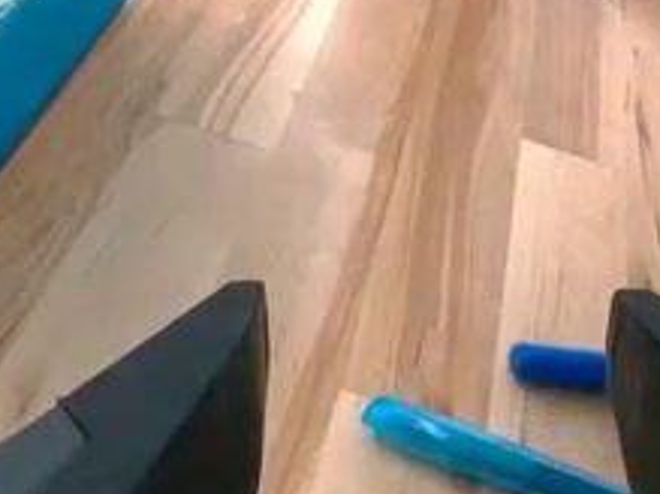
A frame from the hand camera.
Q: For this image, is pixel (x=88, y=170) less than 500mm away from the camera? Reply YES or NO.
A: YES
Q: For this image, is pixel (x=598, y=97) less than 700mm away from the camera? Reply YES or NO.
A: YES
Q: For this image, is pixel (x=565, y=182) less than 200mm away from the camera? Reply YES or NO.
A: NO
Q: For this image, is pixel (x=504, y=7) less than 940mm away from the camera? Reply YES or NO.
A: YES
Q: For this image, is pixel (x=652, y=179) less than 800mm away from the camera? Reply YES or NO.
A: YES
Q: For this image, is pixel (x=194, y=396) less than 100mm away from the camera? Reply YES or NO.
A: YES
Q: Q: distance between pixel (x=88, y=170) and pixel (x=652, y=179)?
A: Roughly 220mm in a straight line.
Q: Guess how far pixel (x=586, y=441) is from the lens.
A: Around 293mm.
